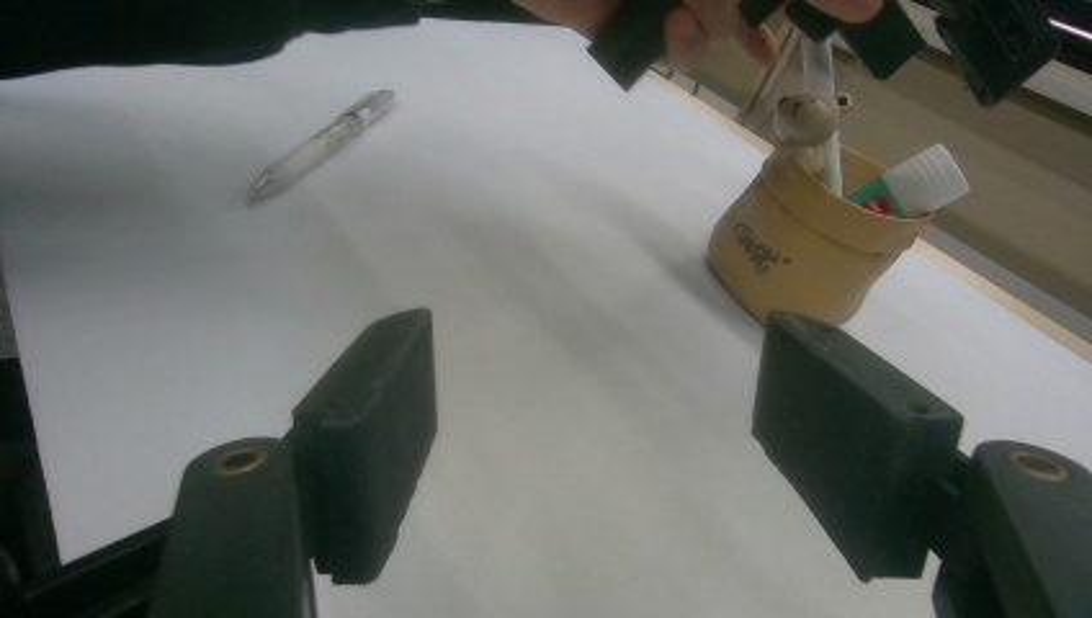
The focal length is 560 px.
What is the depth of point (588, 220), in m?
0.32
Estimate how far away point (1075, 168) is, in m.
1.22
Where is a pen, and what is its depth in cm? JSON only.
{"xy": [361, 114], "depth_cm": 32.6}
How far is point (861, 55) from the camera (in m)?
0.26
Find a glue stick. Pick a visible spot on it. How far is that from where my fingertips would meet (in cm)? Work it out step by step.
Where the fingertips would meet: pixel (589, 342), depth ≈ 11.2 cm
Glue stick: pixel (923, 184), depth ≈ 24.3 cm
Ahead = object depth − fingertip depth = 24.3 − 11.2 = 13.1 cm
Right of the fingertips ≈ 15.7 cm
Down from the fingertips ≈ -6.1 cm
Total distance = √(ahead² + right² + down²) = √(13.1² + 15.7² + (-6.1)²) = 21.3 cm
